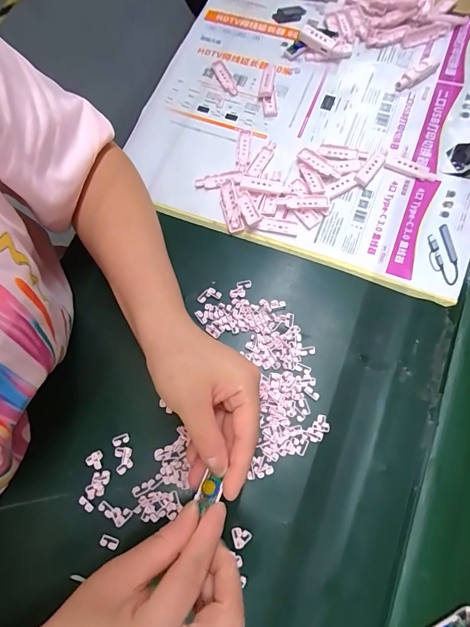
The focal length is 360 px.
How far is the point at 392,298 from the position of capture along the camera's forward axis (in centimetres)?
35.8

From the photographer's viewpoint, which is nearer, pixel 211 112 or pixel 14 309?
pixel 14 309

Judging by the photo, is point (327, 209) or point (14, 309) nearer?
point (14, 309)

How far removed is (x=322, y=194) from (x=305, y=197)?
18 millimetres

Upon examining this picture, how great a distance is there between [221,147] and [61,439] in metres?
0.357

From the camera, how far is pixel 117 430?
0.327 m

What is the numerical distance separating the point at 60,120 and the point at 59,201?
0.059 m

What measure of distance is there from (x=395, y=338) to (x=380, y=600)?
21.7 centimetres

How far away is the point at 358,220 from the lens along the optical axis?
1.272 ft

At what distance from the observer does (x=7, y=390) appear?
21.8cm

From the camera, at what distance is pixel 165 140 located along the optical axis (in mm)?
436

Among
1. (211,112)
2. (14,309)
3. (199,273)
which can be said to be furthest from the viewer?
(211,112)

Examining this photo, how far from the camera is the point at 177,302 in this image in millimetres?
275

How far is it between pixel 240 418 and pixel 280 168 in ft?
0.944

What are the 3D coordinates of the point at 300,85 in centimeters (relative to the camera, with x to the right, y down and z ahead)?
(8.0, -27.6, 45.0)

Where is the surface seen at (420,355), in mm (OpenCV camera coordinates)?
(174, 40, 337)

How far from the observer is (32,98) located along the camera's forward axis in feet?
0.840

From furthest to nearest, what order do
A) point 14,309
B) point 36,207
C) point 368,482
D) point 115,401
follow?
1. point 115,401
2. point 368,482
3. point 36,207
4. point 14,309

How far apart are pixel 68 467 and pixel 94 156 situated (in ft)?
0.906

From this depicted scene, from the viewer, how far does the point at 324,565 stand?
0.935 ft

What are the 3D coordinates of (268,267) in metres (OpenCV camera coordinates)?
(0.035, -0.047, 0.376)

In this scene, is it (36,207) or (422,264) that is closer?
(36,207)

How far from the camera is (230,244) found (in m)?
0.388
